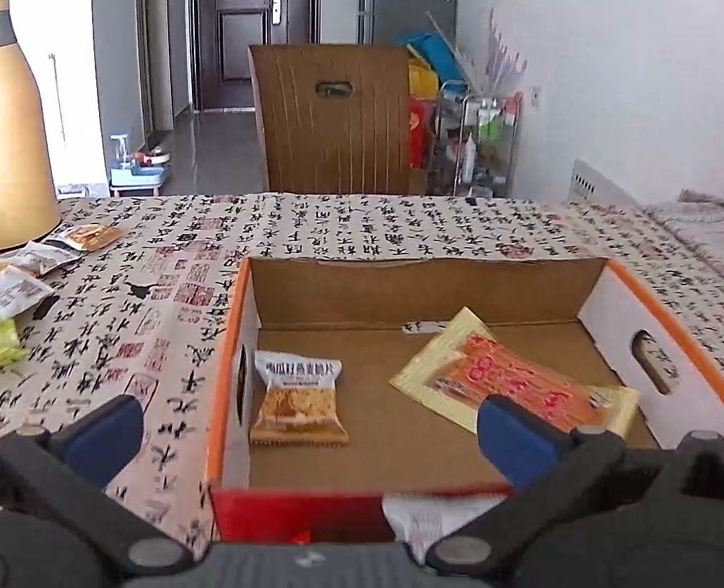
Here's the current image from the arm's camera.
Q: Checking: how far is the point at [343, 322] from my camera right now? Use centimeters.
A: 44.2 centimeters or so.
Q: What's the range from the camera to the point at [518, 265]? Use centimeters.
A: Approximately 43.2 centimeters.
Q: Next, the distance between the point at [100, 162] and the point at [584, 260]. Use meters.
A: About 2.716 meters.
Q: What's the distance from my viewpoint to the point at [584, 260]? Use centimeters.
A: The point at [584, 260] sits about 43.9 centimeters away.
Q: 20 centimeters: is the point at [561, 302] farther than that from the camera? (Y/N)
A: Y
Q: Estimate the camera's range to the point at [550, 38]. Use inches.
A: The camera is 66.2 inches from the point at [550, 38].
